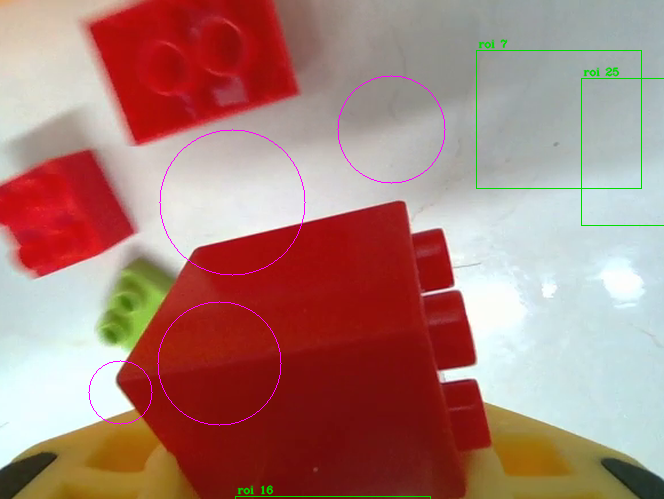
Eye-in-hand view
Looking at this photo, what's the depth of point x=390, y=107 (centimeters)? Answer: around 12.5 cm
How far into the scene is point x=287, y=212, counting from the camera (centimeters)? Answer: around 14.2 cm
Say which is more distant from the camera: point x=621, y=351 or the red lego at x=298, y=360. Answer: point x=621, y=351
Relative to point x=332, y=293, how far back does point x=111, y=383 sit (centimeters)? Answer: around 12.4 cm
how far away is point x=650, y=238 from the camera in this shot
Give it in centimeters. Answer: around 12.6 cm
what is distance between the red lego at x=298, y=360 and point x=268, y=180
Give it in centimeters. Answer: around 9.4 cm
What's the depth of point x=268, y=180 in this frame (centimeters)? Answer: around 13.9 cm
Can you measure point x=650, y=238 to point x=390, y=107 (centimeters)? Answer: around 8.1 cm
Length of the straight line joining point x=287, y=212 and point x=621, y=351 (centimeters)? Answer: around 11.2 cm
